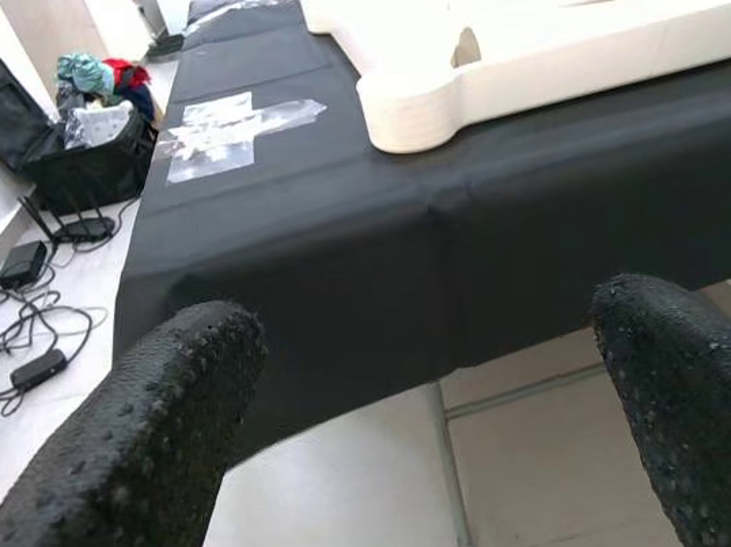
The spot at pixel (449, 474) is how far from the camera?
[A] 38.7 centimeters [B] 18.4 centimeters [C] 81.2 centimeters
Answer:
C
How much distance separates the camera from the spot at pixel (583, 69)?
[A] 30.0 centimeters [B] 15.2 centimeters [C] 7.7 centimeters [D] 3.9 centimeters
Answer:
A
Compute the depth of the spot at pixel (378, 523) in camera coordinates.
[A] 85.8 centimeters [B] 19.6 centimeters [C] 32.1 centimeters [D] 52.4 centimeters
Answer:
A
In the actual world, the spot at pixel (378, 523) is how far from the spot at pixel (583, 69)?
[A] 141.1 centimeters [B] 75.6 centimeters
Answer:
B
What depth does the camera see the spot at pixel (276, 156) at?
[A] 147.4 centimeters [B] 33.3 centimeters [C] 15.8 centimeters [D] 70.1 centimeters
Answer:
B
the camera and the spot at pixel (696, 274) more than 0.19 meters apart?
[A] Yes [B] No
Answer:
A
